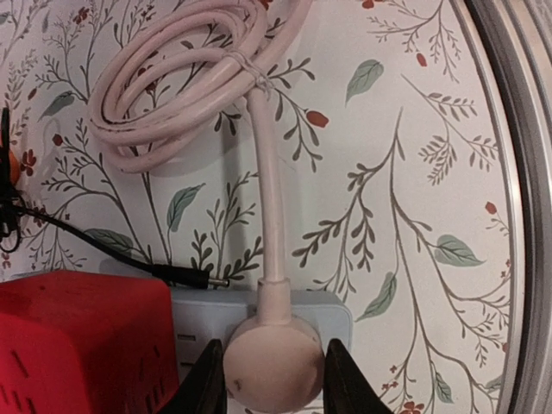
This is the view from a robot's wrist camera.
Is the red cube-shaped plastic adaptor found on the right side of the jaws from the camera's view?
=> no
